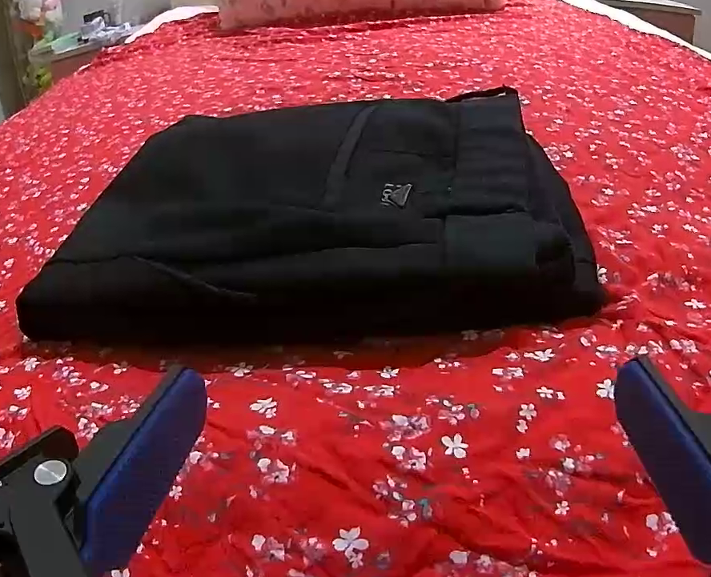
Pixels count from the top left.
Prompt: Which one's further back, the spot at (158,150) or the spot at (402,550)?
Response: The spot at (158,150)

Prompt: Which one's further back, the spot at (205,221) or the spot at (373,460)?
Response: The spot at (205,221)

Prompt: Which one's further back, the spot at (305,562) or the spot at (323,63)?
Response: The spot at (323,63)

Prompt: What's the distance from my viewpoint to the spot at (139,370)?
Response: 22.7 cm

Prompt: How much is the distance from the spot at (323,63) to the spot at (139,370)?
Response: 63.8 cm

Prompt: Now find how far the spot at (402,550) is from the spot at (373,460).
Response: 3.4 cm

